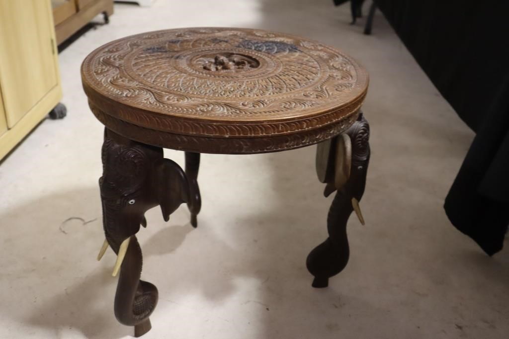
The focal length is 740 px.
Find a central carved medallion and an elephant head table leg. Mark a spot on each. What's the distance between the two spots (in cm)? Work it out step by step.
Central carved medallion: at (227, 62), depth ≈ 146.0 cm
Elephant head table leg: at (127, 213), depth ≈ 131.9 cm
Offset across the image ≈ 33.6 cm
Depth offset = 146.0 - 131.9 = 14.1 cm
Straight-line distance = √(offset across the image² + depth offset²) = √(33.6² + 14.1²) = 36.4 cm
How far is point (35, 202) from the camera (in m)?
1.918
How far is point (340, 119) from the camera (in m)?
1.328
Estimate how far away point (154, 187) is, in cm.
133.9
